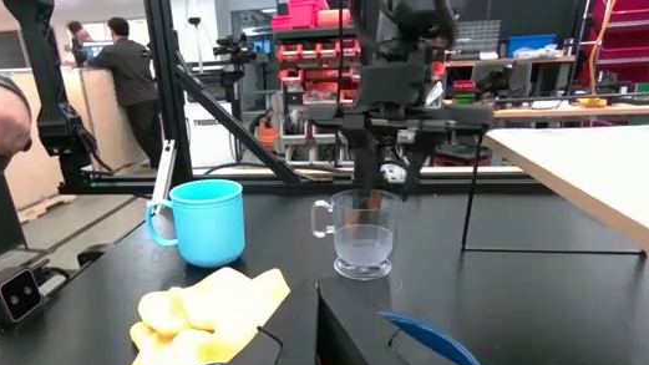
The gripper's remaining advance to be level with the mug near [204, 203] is 35 cm.
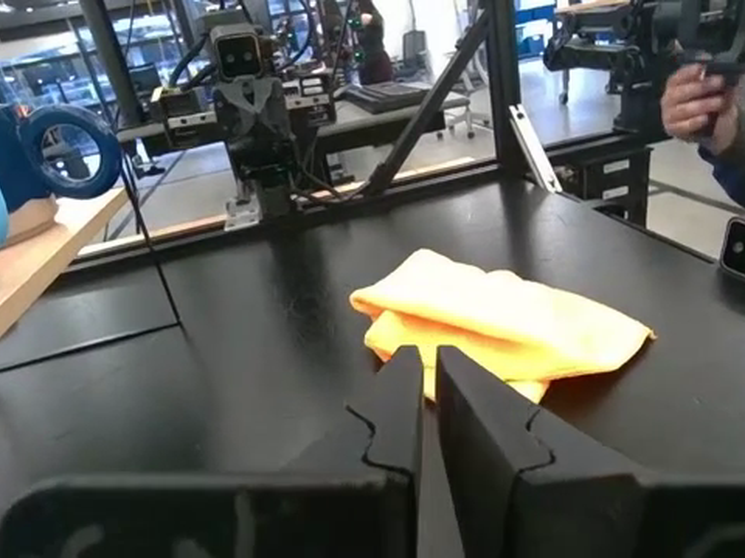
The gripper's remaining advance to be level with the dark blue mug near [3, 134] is 25 cm.
